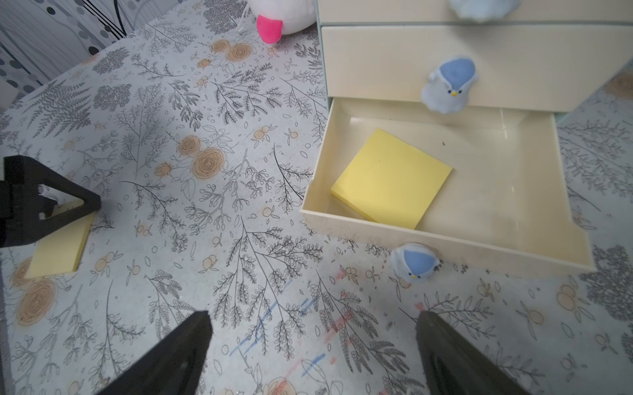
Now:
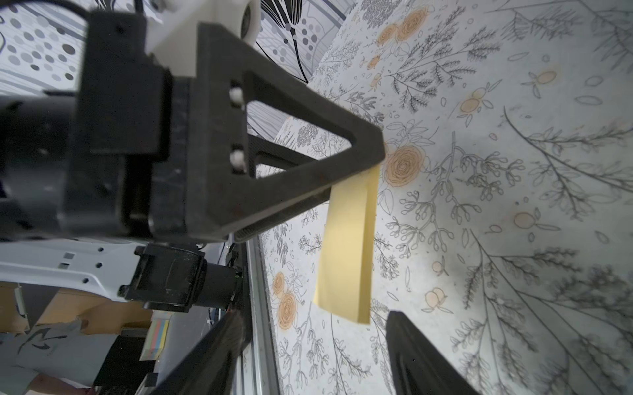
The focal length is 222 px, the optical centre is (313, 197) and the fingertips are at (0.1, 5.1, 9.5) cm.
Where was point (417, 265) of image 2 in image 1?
[202, 240]
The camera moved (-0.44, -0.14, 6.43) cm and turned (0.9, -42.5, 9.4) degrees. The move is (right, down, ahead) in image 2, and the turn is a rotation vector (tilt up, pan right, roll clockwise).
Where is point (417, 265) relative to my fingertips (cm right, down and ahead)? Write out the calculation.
Same point in image 1: (202, 240)
Lens distortion: small
Corrected for the turn = (202, 240) rotated by (-0.9, 42.5, -9.4) degrees = (384, 244)
Parallax in x = 384 − 417 = -33 px
Pixels from centre = 384 − 313 = 71 px
Depth = (focal length × move right − pixels from centre × move ahead) ÷ parallax = (222 × (-0.44) − 71 × 6.43) ÷ (-33) = (-97.68 − 456.53) ÷ (-33) = -554.21 ÷ (-33) = 16.8 cm
Right of the camera ≈ 7.9 cm
Down from the camera ≈ 4.8 cm
From the fingertips = (right, down, depth) − fingertips = (7.9, 4.8, 16.8) − (0.1, 5.1, 9.5) = (7.8, -0.3, 7.3) cm
Would the fingertips close on that exact spot? no
